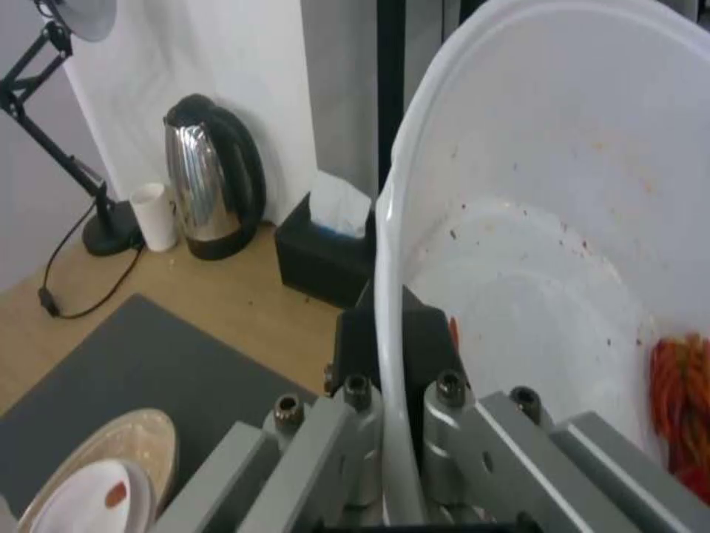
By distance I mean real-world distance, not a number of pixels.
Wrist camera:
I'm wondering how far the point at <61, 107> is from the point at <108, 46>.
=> 30cm
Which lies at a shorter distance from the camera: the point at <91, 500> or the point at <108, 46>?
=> the point at <91, 500>
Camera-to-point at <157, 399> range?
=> 57cm
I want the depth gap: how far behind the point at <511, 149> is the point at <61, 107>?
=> 85cm
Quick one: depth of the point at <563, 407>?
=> 18cm
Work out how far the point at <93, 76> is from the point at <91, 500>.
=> 101cm
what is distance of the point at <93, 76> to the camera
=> 98cm
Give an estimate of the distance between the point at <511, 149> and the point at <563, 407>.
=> 10cm
